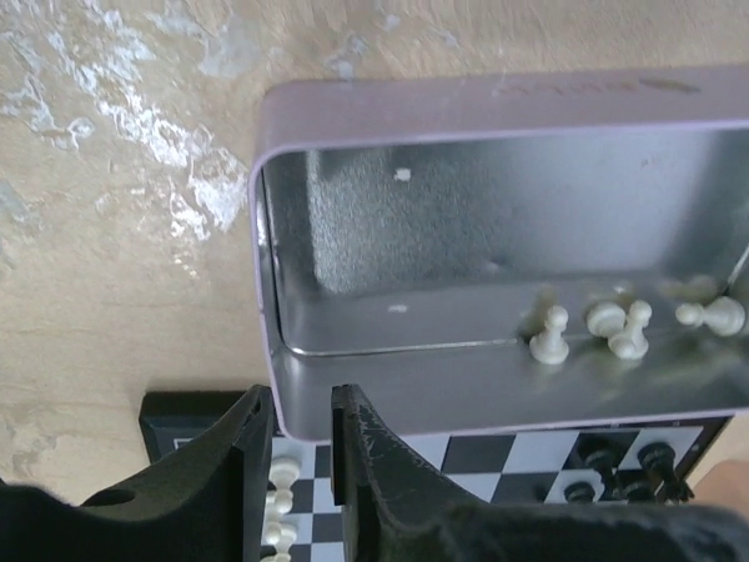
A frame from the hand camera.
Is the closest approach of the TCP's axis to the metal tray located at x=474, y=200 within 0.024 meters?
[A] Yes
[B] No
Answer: B
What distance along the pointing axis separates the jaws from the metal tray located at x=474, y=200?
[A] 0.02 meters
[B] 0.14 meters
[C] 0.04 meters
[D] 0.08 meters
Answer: D
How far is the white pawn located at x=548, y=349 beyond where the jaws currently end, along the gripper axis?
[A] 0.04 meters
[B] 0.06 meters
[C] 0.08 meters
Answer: B
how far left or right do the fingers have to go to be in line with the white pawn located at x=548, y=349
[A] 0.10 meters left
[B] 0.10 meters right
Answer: B
